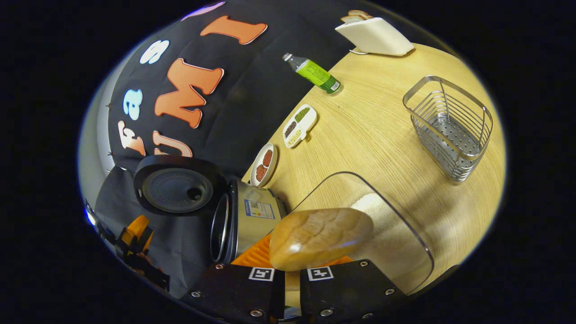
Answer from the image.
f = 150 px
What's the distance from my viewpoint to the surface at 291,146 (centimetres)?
46.5 cm
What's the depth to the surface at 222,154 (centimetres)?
78.0 cm
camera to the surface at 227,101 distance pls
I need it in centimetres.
56.3 cm
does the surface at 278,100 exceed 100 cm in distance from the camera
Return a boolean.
false
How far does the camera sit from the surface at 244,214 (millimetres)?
223 mm
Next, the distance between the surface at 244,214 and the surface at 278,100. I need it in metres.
0.574 m
